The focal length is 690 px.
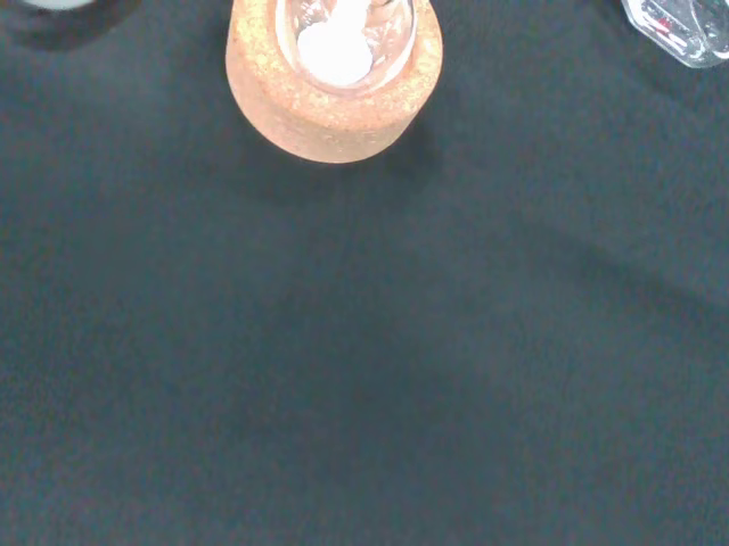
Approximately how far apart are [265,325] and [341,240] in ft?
0.14

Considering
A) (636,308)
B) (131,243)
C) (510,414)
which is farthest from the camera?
(636,308)

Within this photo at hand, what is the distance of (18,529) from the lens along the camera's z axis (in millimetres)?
208

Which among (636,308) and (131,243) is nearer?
(131,243)

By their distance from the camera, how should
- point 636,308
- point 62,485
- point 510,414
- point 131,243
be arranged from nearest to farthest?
1. point 62,485
2. point 131,243
3. point 510,414
4. point 636,308

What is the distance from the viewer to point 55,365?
222 millimetres

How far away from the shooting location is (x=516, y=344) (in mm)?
273

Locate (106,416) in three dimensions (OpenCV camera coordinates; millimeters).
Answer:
(-83, 46, 223)

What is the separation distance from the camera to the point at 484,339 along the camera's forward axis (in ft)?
0.88

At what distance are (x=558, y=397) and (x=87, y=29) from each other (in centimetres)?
22.2

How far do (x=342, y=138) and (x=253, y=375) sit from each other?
0.294 feet

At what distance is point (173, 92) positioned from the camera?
0.26m

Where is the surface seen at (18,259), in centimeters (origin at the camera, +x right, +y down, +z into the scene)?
(-11.2, -0.4, 22.6)

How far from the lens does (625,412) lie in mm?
280

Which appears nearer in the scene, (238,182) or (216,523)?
(216,523)

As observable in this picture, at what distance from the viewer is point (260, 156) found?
260 mm

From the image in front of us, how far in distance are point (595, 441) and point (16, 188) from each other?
22.8cm

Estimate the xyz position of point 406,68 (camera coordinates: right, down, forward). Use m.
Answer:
(0.014, -0.075, 0.254)

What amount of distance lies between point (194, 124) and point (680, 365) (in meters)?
0.22

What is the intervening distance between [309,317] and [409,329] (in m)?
0.04

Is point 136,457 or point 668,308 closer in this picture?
point 136,457

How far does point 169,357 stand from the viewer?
23.3 cm

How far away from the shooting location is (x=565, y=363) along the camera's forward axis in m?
0.28
